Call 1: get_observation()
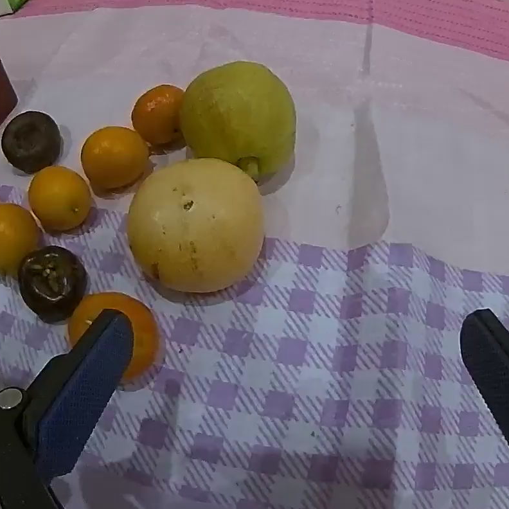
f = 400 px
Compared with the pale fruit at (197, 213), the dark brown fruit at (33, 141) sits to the left in the photo.
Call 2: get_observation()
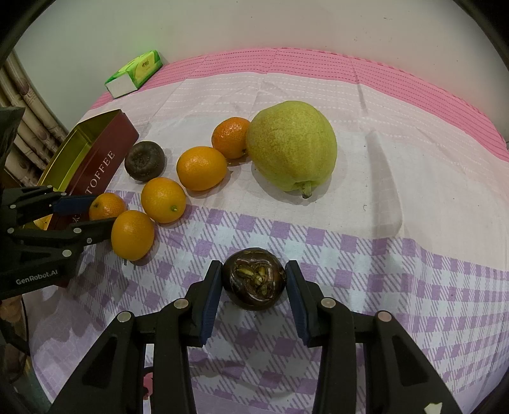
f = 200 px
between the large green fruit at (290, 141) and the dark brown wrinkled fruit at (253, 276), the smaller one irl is the dark brown wrinkled fruit.
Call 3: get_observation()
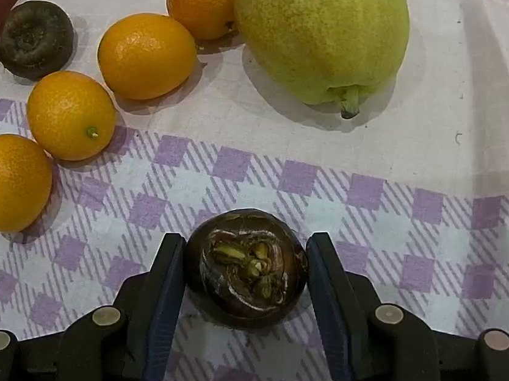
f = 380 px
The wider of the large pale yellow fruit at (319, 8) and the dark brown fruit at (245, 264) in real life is the large pale yellow fruit.
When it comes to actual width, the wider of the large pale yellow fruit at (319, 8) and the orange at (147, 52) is the large pale yellow fruit.
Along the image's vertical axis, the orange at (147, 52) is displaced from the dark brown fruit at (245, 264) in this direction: up.
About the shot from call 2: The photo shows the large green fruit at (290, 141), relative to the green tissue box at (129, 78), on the right.
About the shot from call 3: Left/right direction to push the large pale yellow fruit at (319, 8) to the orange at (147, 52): left.
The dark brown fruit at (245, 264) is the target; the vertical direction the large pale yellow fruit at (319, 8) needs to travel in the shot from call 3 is down.
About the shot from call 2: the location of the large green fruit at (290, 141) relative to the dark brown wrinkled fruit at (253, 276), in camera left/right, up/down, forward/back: 2 centimeters right, 8 centimeters up and 0 centimeters forward
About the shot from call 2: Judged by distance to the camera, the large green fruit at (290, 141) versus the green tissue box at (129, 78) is closer.
